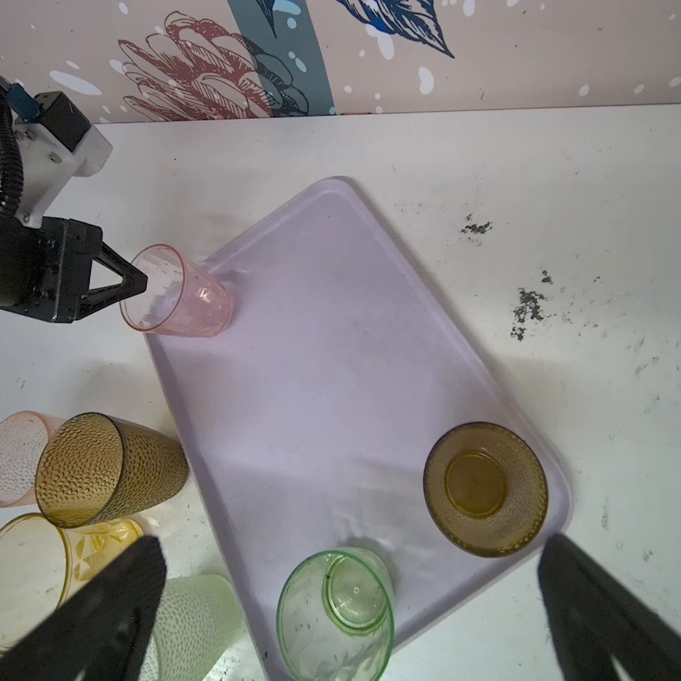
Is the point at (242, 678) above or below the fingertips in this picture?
Below
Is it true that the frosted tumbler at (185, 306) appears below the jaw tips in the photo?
No
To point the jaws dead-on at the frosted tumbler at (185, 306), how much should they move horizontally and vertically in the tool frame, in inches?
5.7in to the left; 1.7in down
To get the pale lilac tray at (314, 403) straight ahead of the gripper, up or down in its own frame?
Down
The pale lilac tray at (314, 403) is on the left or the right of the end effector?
Left
